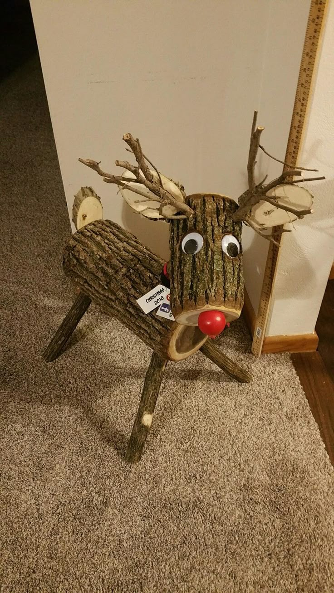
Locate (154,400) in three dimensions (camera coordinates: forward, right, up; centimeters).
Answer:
(108, -3, -26)

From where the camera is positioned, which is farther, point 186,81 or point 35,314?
point 35,314

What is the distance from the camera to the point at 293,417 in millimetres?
1192

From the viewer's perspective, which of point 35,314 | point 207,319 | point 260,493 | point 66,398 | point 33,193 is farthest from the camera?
point 33,193

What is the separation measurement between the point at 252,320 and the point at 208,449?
44 centimetres

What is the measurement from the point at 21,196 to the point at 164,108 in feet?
3.38

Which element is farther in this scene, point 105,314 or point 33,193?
point 33,193

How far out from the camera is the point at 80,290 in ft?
4.36

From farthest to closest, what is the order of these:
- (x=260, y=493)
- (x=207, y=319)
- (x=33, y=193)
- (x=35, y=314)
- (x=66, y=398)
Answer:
(x=33, y=193)
(x=35, y=314)
(x=66, y=398)
(x=260, y=493)
(x=207, y=319)

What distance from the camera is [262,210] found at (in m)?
0.85

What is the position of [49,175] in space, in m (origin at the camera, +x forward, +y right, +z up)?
(2.12, -0.57, 0.59)

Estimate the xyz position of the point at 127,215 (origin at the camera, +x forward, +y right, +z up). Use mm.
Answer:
(1419, -128, 265)

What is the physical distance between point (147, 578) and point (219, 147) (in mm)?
1105

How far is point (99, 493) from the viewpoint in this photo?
105 centimetres

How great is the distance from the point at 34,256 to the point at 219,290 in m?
1.10

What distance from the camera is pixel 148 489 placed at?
3.46 ft

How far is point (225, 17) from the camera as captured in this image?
107 cm

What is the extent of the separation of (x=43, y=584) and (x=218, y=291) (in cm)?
71

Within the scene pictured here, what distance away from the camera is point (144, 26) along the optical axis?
1.08 metres

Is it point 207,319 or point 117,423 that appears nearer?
point 207,319

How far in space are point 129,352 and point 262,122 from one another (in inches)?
30.1

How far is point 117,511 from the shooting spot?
1015 mm

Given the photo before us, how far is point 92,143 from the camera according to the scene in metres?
1.26
